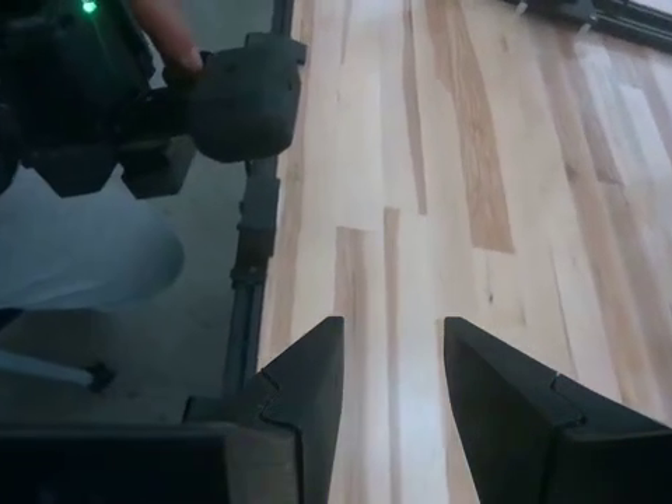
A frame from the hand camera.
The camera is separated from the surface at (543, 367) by seventy-six millimetres.
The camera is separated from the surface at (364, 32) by five hundred fifteen millimetres.
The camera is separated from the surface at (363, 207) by four hundred six millimetres.
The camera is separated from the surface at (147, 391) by one thousand seventy-nine millimetres.
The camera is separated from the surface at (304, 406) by sixty-four millimetres.
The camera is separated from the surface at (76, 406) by one thousand thirty-two millimetres.
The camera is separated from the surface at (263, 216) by three hundred seventeen millimetres.
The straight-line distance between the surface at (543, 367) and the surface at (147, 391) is one thousand one hundred fifty-three millimetres.
